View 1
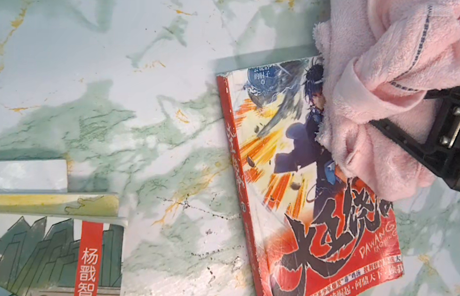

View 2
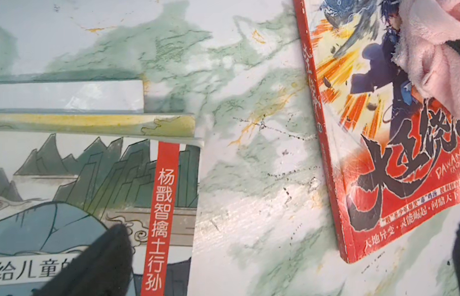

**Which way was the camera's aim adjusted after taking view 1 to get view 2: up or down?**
down

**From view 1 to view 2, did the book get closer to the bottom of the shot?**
no

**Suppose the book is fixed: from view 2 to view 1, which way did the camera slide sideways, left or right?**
right

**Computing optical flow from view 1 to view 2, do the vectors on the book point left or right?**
right

